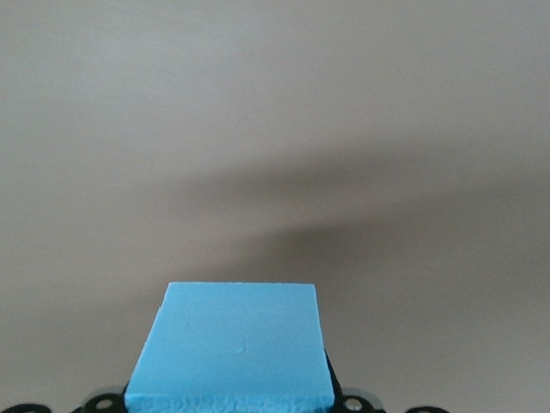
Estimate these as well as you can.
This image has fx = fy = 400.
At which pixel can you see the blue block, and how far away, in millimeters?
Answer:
235,339, 131 mm
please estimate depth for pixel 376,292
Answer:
342 mm
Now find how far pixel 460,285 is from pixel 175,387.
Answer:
305 mm
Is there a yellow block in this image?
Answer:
No
